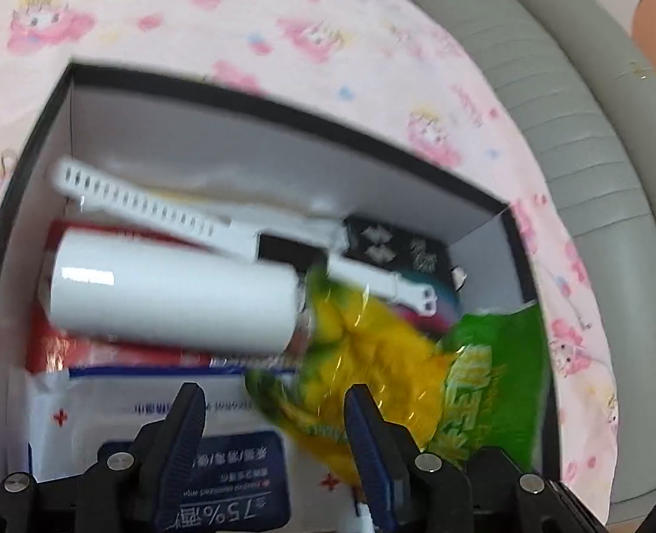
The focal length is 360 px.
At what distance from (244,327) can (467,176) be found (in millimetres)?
372

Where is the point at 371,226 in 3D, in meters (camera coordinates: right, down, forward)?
(0.030, -0.028, 0.250)

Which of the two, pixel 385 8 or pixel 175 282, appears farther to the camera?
pixel 385 8

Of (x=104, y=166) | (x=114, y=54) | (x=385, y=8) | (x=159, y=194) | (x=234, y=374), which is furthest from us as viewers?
(x=385, y=8)

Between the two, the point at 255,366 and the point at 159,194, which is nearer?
the point at 255,366

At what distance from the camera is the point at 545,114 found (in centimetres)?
55.2

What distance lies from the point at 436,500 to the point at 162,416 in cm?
10.0

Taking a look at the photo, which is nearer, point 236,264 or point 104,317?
point 104,317

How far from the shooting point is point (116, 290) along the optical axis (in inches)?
4.55

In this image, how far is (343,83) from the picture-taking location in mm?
358

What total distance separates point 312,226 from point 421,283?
0.290 ft

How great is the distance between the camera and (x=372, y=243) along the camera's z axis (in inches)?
9.63

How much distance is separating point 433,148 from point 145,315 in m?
0.363

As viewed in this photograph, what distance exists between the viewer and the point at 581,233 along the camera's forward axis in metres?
0.496

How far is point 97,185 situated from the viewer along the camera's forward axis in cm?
13.5

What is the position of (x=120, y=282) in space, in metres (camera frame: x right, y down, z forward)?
(-0.075, 0.005, 0.116)

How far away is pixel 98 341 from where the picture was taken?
12.8 cm

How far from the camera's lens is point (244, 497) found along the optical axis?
11.6cm

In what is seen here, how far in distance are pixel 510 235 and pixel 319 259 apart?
155 millimetres

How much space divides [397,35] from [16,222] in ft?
1.795

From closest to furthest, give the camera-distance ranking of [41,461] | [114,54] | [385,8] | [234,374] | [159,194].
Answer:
1. [41,461]
2. [234,374]
3. [159,194]
4. [114,54]
5. [385,8]

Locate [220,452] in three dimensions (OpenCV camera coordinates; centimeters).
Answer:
(-3.9, 7.0, 11.9)

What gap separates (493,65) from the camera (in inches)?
24.10
